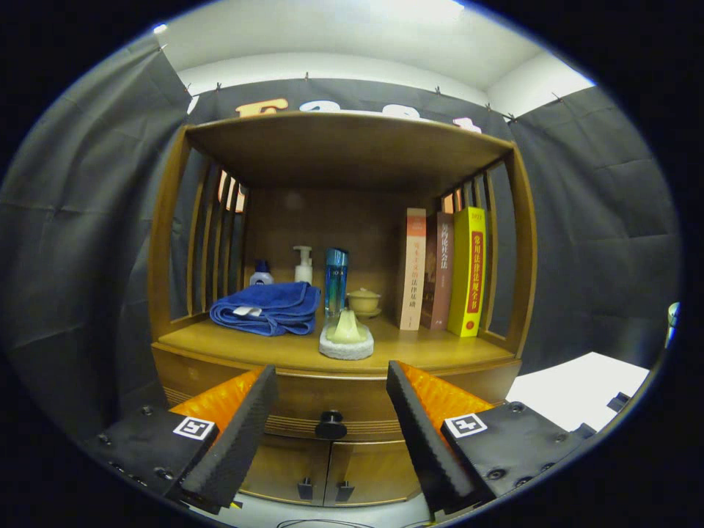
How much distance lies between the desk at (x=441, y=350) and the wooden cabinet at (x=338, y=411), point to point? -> Approximately 0.193 m.
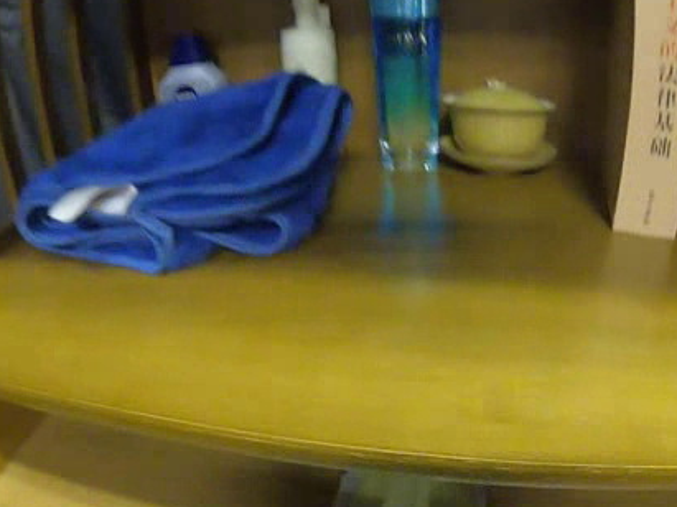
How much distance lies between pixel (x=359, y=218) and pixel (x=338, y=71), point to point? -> Approximately 0.205 m.
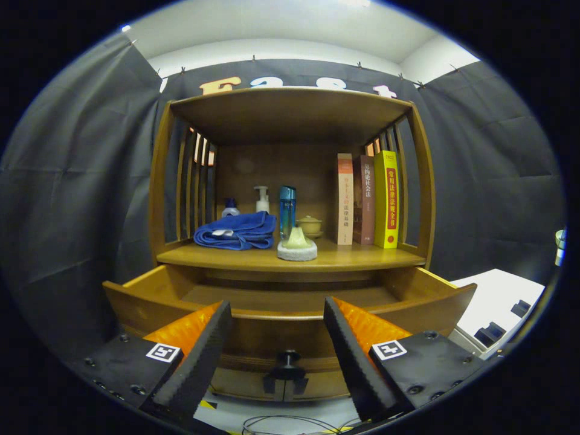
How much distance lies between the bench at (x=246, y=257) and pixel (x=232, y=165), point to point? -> Approximately 0.467 m.
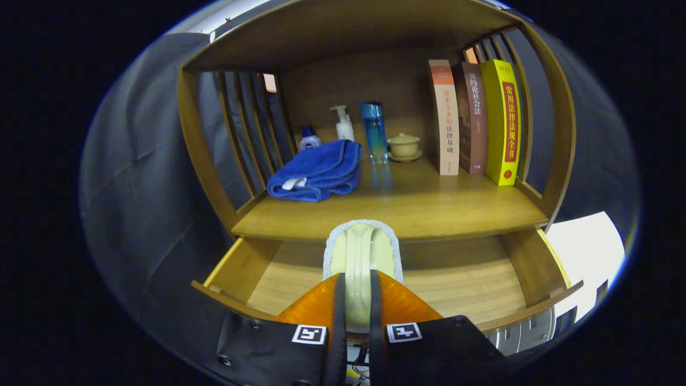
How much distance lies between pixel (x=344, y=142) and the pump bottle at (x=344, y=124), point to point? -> Approximately 0.125 m.
